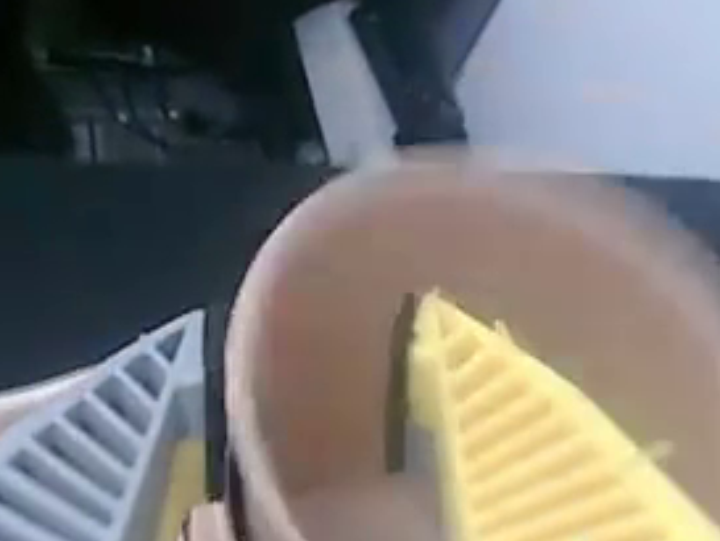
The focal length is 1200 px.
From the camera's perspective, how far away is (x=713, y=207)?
1.688 feet

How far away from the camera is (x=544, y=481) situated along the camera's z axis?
3.96 inches

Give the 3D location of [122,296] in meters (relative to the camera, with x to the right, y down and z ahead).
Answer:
(-0.078, 0.009, 0.398)

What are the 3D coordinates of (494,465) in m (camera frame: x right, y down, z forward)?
(0.011, 0.016, 0.103)

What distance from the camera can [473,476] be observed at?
0.10 m

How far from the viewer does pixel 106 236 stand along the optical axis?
1.349 feet

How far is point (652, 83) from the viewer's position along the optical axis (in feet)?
2.98

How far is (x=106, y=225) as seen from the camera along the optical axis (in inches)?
16.28

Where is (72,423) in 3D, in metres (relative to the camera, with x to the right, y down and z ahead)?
(-0.025, 0.013, 0.107)

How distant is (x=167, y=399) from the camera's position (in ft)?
0.37

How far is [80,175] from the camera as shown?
42.2cm

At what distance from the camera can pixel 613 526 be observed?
0.10m
